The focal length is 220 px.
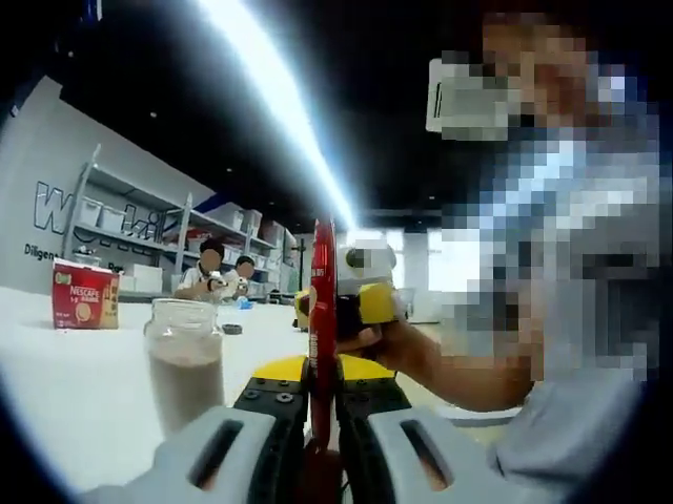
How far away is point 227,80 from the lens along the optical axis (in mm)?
1485

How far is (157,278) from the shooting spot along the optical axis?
2.027 metres

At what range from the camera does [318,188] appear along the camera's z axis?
158.44 inches

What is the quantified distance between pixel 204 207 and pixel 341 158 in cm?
248.9

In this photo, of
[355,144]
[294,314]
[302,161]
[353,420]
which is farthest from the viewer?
[302,161]

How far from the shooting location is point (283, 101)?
1.653 metres

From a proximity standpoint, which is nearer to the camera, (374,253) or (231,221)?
(374,253)

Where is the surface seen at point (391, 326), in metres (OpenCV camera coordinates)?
(0.074, 0.084, 0.244)

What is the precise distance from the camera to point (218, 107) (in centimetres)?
183.1

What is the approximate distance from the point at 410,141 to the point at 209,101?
2465 mm

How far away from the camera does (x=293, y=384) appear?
0.079 meters

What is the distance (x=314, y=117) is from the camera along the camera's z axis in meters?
2.216

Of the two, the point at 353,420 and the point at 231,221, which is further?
the point at 231,221

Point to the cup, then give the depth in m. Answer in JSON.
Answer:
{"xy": [184, 363], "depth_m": 0.129}

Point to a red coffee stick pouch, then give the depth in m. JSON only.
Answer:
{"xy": [323, 305], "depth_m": 0.104}

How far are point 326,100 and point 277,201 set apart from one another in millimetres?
2778

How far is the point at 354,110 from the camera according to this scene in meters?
2.093

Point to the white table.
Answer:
(73,389)

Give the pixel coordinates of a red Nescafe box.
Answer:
(84,296)

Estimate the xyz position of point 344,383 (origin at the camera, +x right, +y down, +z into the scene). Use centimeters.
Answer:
(0.6, 5.2, 7.9)

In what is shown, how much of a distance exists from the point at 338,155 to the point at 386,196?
1.567 m
